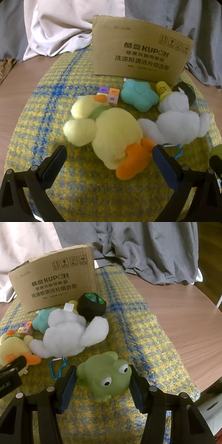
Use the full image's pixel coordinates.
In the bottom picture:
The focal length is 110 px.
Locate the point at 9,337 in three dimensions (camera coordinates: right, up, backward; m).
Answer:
(-0.195, -0.005, -0.149)

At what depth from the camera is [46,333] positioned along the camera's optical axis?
0.548 feet

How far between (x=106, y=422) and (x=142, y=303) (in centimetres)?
28.3

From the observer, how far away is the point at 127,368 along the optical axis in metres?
0.091

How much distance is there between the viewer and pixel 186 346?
211mm

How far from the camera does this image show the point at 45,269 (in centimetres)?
19.8

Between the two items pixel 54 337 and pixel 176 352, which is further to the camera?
pixel 176 352

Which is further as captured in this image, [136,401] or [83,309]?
[83,309]

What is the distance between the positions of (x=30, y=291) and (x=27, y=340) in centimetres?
14.4

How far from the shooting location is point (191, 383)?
146 millimetres

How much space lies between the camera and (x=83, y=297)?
0.214 m

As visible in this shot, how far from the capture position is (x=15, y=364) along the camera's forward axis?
0.104m

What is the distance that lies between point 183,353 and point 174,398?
0.172 metres

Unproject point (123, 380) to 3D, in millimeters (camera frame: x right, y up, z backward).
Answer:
(11, -39, -87)

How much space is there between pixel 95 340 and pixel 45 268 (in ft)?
0.698

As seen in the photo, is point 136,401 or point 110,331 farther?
point 110,331

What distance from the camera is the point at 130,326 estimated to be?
235mm
